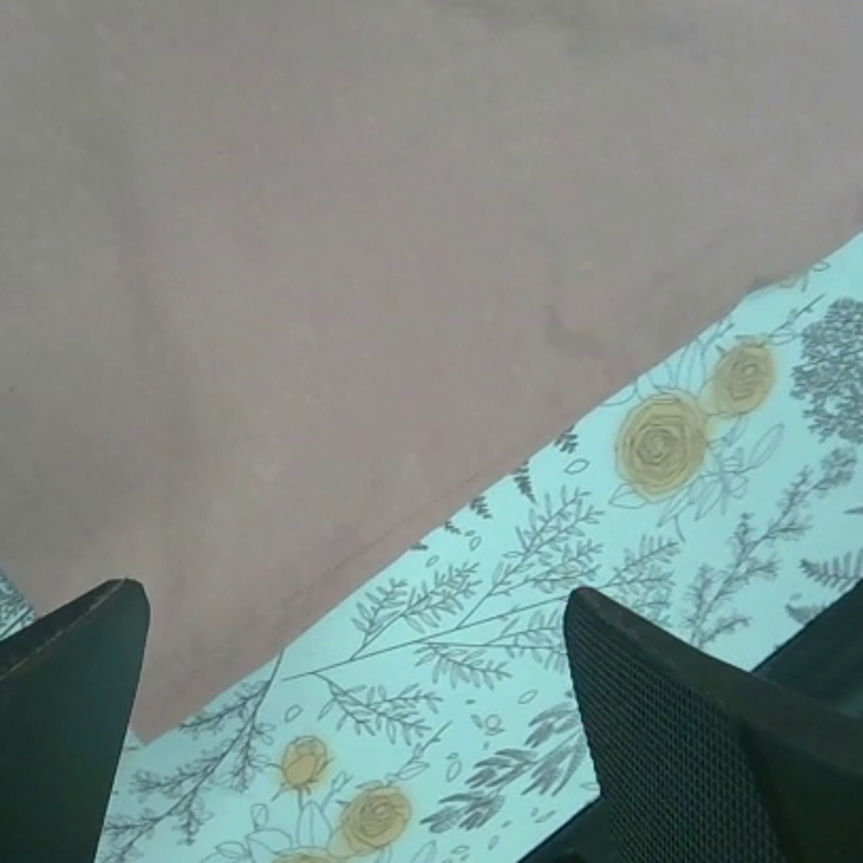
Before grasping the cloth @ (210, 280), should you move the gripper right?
Nope
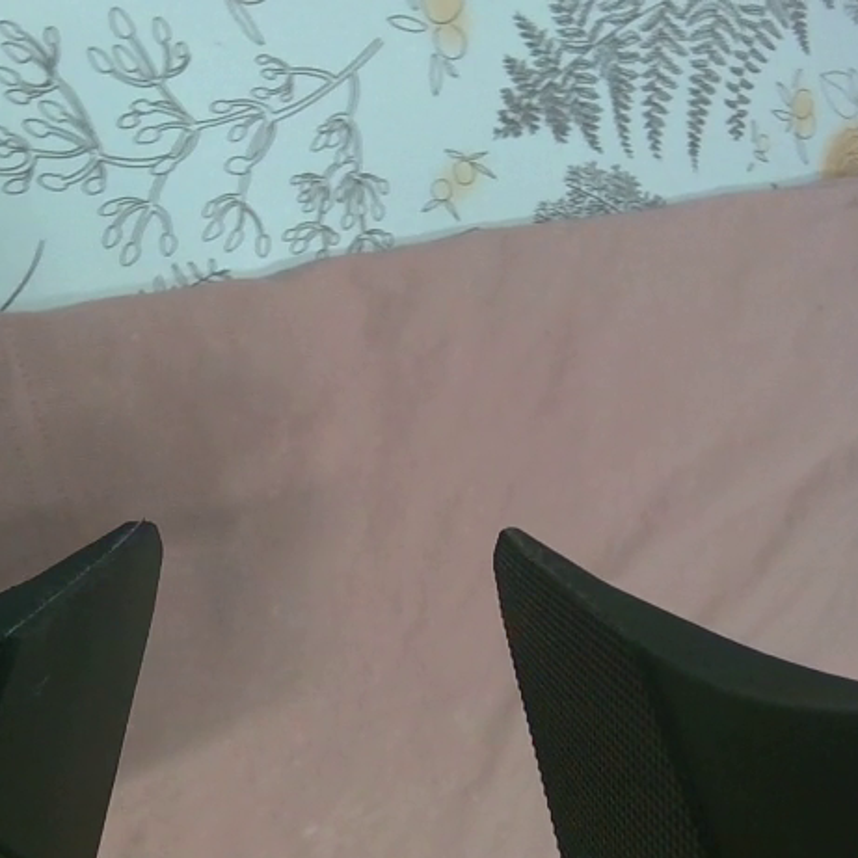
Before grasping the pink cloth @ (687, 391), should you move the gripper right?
Yep
